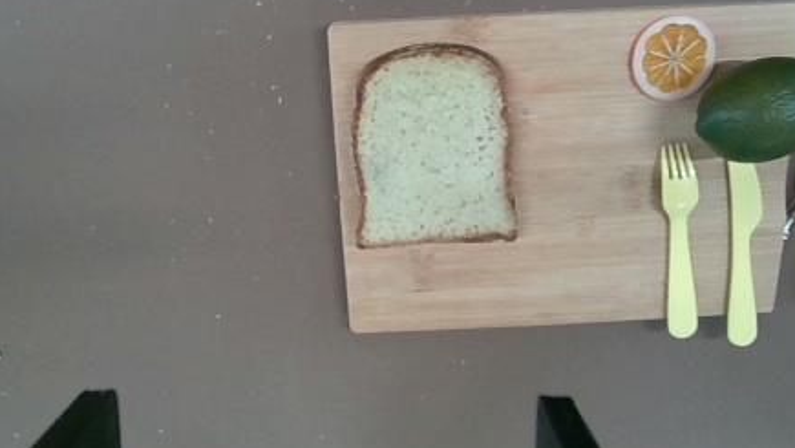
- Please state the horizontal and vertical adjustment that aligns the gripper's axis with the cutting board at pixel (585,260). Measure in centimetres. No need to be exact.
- 17 centimetres to the right, 6 centimetres down.
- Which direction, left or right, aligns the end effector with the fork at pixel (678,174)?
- Right.
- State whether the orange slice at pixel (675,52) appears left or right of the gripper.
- Right.
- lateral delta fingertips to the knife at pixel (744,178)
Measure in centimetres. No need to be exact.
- 27 centimetres to the right.
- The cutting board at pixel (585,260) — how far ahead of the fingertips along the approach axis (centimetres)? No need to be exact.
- 36 centimetres.
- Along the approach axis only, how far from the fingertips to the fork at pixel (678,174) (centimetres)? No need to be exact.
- 34 centimetres.
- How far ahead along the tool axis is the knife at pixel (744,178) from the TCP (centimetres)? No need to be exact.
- 34 centimetres.
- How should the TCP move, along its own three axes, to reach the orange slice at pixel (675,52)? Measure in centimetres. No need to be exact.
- 21 centimetres to the right, 9 centimetres up, 32 centimetres forward.
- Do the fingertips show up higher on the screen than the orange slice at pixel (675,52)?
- No.
